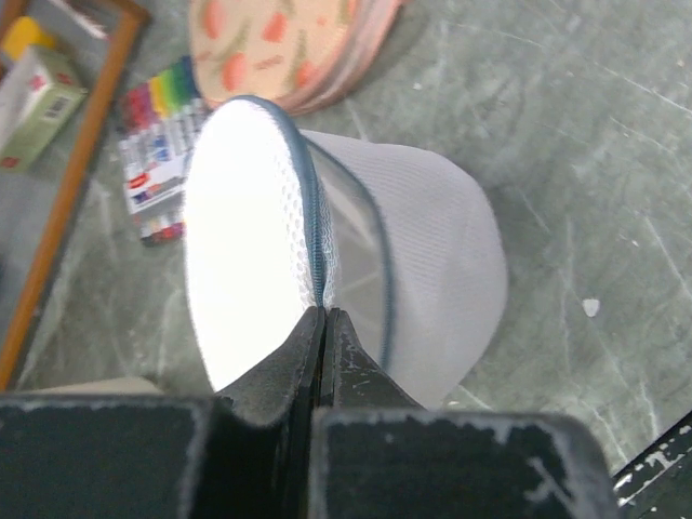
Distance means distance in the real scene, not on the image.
> What's the length of the vector from the point at (311, 76) to the point at (132, 79)?
About 20.8 centimeters.
> Tell me which of the point at (105, 341) and the point at (311, 76) sits nearer to the lens.
The point at (311, 76) is closest.
> Work out how far the point at (398, 331) is from the camera's viewpoint.
Approximately 19.0 centimeters.
